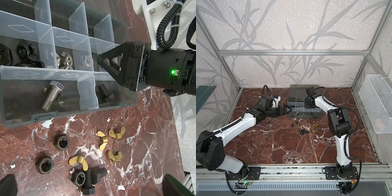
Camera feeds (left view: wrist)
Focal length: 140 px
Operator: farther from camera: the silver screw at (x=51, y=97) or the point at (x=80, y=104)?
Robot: The point at (x=80, y=104)
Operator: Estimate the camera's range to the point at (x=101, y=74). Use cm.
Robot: 29.0 centimetres
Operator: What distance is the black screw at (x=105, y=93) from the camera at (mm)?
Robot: 338 millimetres
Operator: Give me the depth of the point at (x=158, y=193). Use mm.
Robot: 464 millimetres
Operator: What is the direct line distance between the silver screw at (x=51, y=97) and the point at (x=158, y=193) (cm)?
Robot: 45.2 centimetres
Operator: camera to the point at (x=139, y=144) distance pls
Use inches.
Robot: 17.0 inches
